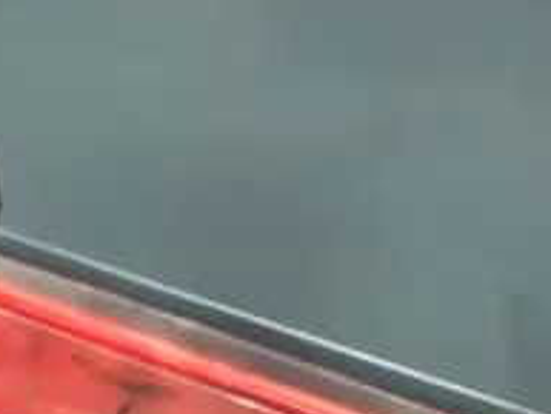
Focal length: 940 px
### depth check: pixel [372, 224] beyond pixel [523, 27]? True or false?
false

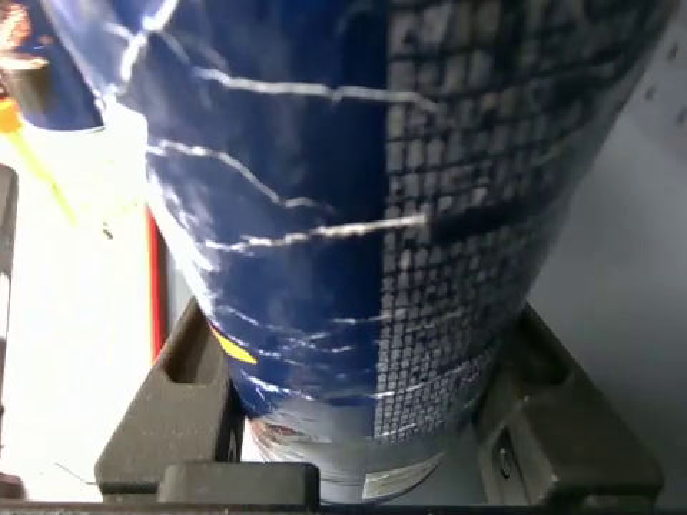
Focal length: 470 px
### depth check: pixel [663, 435] beyond pixel [634, 281]? True or false?
false

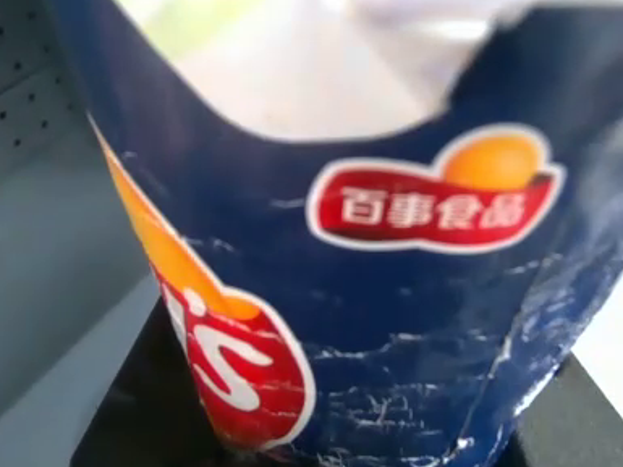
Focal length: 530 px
### depth check: pixel [72, 117] beyond pixel [60, 328]? True or false?
true

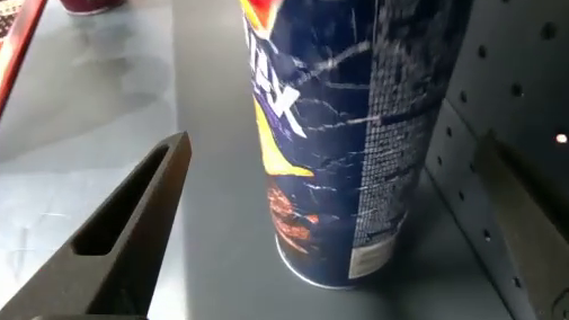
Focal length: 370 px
### depth check: pixel [568, 101] beyond pixel [38, 176]? True or false?
false

